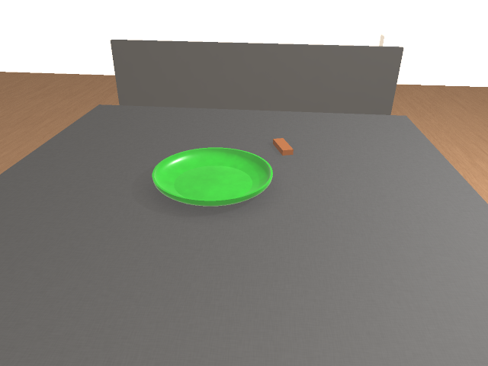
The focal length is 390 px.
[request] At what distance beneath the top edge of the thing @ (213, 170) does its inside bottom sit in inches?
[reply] 1.1
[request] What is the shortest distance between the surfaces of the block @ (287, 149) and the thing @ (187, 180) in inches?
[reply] 3.7
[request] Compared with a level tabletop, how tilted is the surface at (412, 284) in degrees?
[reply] 0
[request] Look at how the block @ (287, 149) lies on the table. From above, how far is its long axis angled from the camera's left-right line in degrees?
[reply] 76
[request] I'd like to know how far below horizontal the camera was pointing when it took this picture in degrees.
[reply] 28
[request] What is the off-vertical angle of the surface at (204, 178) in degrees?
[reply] 90
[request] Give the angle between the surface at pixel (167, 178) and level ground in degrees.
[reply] 21
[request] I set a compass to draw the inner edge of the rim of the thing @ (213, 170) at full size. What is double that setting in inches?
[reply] 9.3
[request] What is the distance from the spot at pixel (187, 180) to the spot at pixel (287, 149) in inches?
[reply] 10.6
